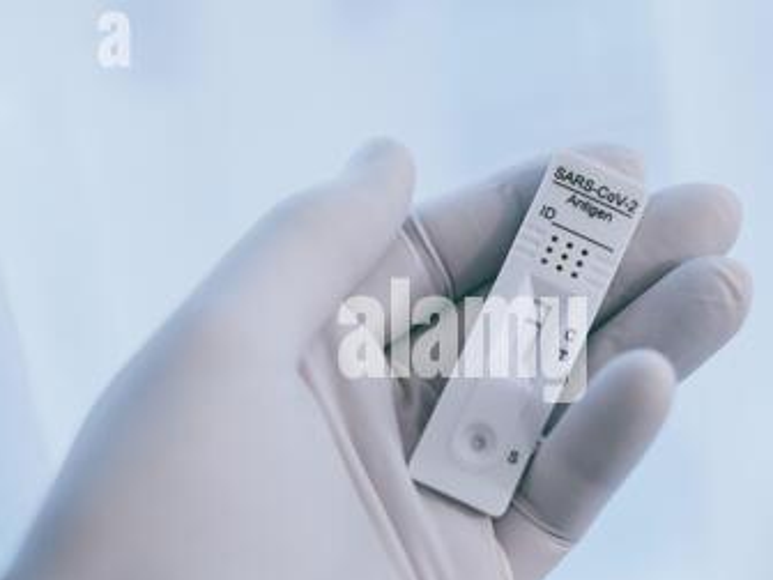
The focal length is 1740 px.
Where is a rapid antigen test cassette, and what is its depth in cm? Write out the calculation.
Pixel: (530, 332)
Endpoints: (456, 498), (603, 166)
Size in pixels = sqrt((603 - 456)^2 + (498 - 166)^2) = 363 px
Actual size: about 6.8 cm
Distance = focal length * actual size / size in pixels = 1740 * 6.8 / 363 = 32.6 cm
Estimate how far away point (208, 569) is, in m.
0.293
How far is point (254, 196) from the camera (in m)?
0.365
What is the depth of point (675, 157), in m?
0.366
